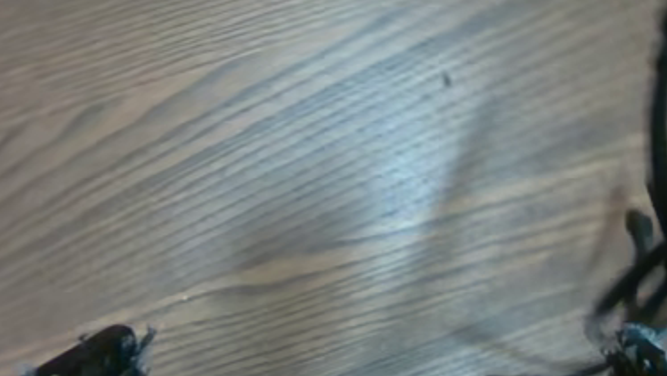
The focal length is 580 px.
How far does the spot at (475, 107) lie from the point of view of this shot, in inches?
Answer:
The camera sees the spot at (475, 107) at a depth of 13.5 in.
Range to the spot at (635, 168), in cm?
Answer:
The distance between the lens and the spot at (635, 168) is 33.8 cm.
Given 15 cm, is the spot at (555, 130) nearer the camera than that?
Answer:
no
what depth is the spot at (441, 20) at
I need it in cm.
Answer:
Relative to the camera, the spot at (441, 20) sits at a depth of 34.5 cm.
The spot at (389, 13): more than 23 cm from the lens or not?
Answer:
yes
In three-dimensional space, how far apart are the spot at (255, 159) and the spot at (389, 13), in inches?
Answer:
The real-world distance between the spot at (255, 159) and the spot at (389, 13) is approximately 4.7 in.
